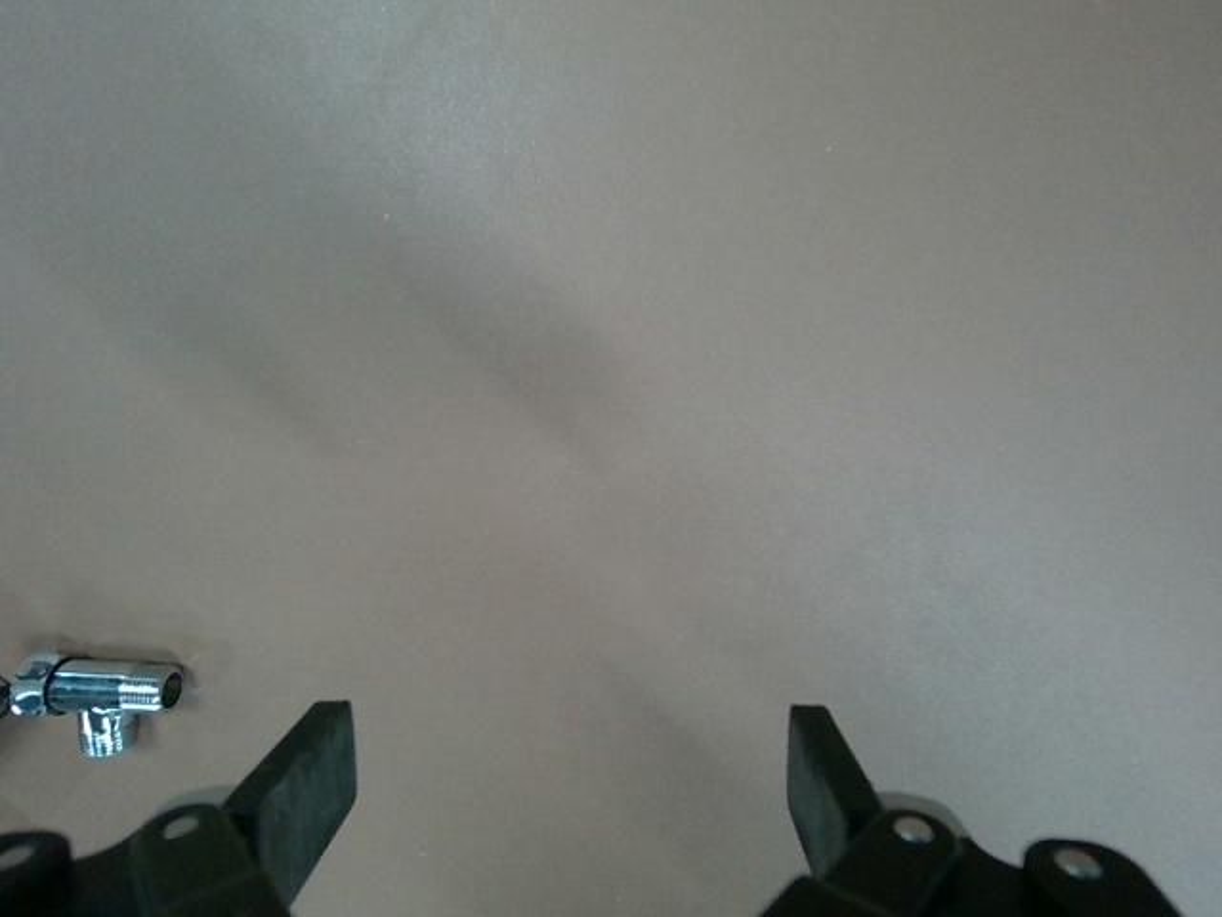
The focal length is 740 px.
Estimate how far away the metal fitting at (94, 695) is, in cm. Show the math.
Physical size ≈ 4.0 cm
Edge pixels: (90, 755), (98, 660)
Size in the image = sqrt((98 - 90)^2 + (755 - 660)^2) = 95 px
Depth = focal length * physical size / size in the image = 740 * 4.0 / 95 = 31.2 cm
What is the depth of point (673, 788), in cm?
31.0
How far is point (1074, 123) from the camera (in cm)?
25.9
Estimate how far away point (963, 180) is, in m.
0.264
